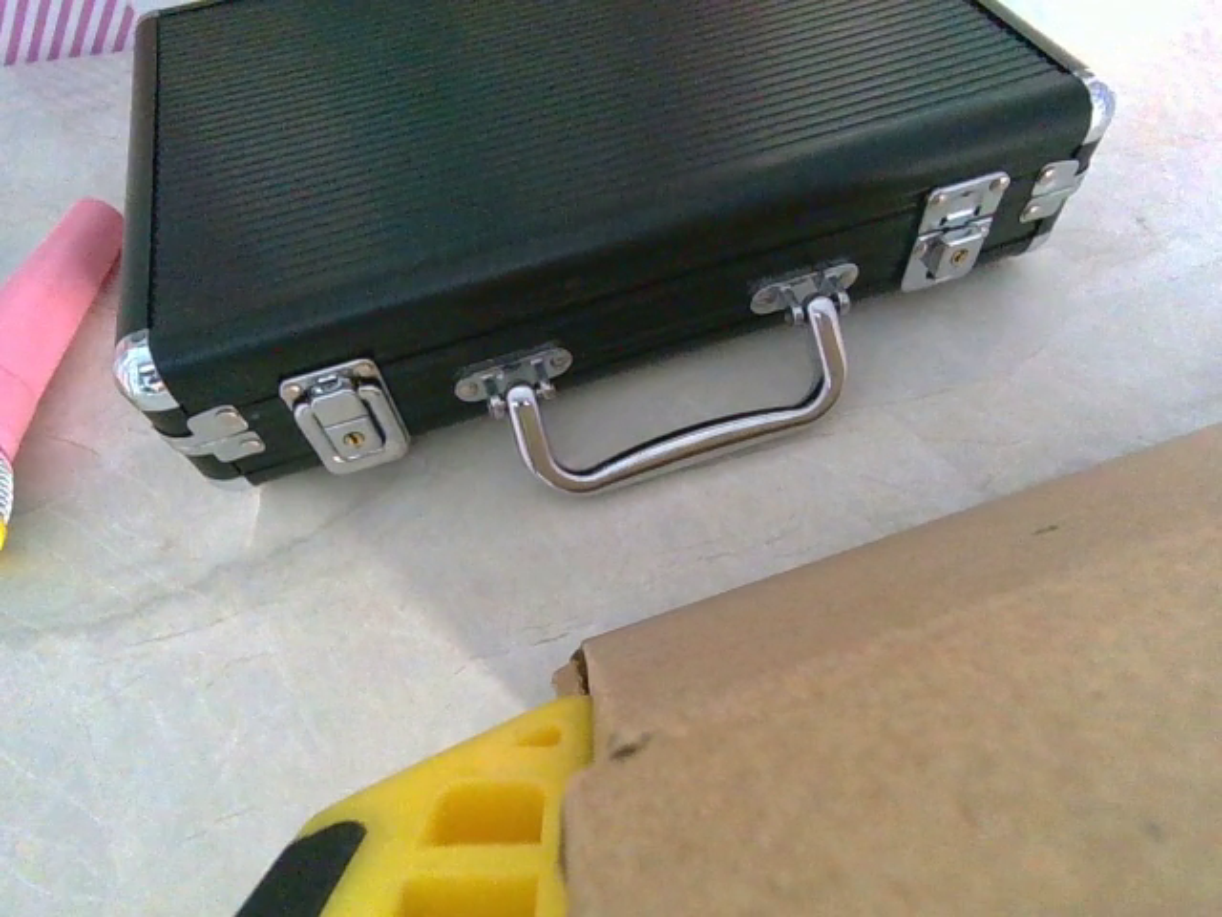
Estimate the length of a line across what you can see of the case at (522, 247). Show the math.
True span ≈ 29.1 cm
Edges: (125, 247), (1035, 247)
Span in pixels = 1035 - 125 = 910 px
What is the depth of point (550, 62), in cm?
25.0
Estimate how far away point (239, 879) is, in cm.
18.0
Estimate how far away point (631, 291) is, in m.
0.216
